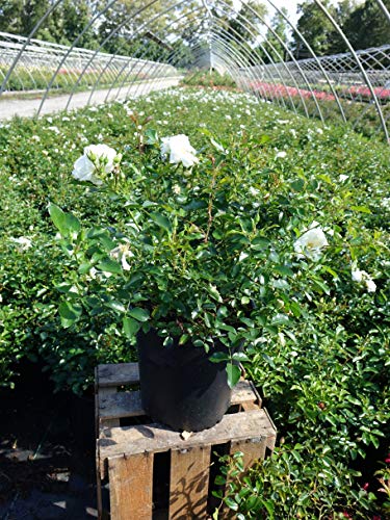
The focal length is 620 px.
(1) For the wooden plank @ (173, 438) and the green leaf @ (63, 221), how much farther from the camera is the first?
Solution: Looks like 0.28 meters.
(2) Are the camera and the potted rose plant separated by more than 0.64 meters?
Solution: Yep.
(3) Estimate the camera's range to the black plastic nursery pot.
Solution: The black plastic nursery pot sits about 1.43 meters away.
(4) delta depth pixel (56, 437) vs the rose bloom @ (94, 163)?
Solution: Roughly 0.63 meters farther from the camera.
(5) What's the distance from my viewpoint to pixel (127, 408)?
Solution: It's about 1.56 meters away.
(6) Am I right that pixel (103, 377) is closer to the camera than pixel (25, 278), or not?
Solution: Yep.
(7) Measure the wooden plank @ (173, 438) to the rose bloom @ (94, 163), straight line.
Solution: Roughly 0.66 meters in a straight line.
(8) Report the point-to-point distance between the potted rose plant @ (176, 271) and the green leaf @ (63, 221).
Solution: About 0.30 meters, straight-line.
